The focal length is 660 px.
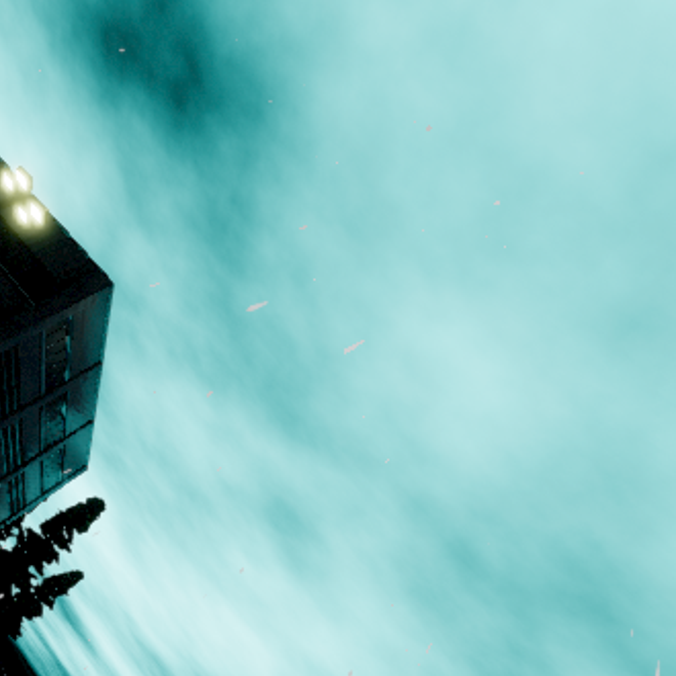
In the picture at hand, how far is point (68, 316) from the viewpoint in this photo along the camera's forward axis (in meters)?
31.7

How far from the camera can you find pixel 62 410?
40.2m

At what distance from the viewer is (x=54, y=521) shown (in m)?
64.1

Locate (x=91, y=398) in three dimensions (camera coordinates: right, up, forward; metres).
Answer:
(-17.47, -4.06, 42.07)

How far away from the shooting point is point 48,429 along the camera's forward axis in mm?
40698

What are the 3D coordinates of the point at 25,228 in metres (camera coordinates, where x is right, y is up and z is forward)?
(-17.55, 5.97, 32.89)

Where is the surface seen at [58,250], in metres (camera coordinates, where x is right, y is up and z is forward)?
(-15.64, 4.70, 32.91)

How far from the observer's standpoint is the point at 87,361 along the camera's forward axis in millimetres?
37581

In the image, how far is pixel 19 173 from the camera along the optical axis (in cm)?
2147

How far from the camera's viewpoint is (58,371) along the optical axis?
3598 centimetres

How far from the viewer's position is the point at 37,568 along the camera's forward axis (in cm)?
6379

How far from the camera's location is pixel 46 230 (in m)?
33.3
